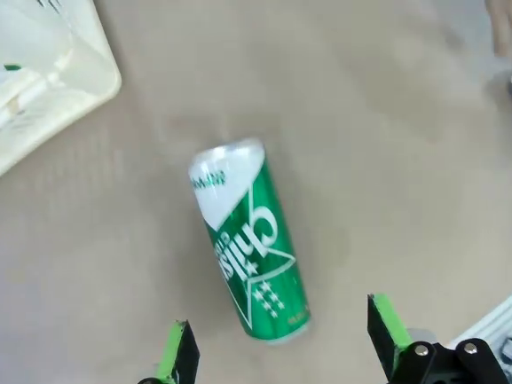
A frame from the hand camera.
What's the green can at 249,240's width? Approximately 49 millimeters.
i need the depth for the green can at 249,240 Approximately 197 millimeters.
